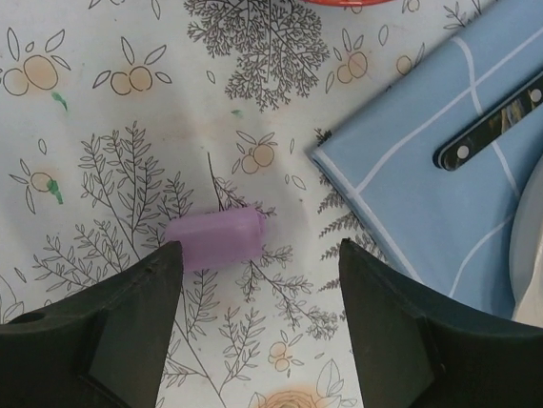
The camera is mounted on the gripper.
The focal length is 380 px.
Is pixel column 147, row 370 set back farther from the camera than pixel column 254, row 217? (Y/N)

N

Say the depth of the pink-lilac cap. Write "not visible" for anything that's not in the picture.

6 inches

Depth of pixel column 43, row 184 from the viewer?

6 inches

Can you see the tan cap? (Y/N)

N

